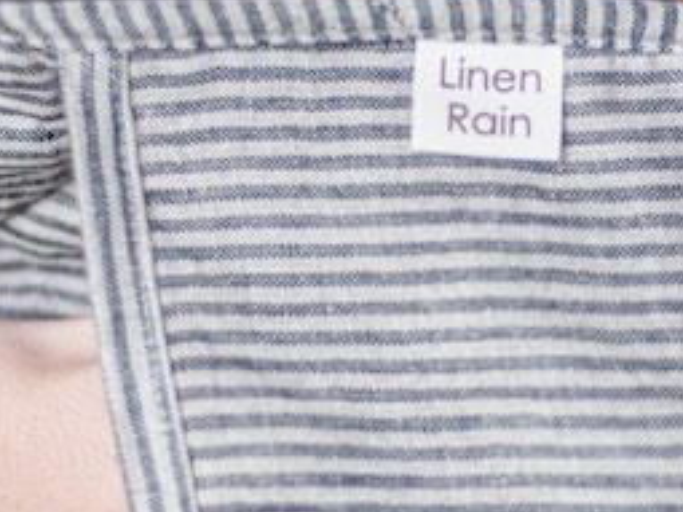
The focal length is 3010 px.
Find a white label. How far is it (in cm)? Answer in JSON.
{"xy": [488, 100], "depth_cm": 52.7}
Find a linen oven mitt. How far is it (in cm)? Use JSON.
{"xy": [341, 422], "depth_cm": 52.2}
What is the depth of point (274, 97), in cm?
53.2
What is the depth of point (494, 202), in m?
0.529
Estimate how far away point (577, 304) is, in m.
0.524
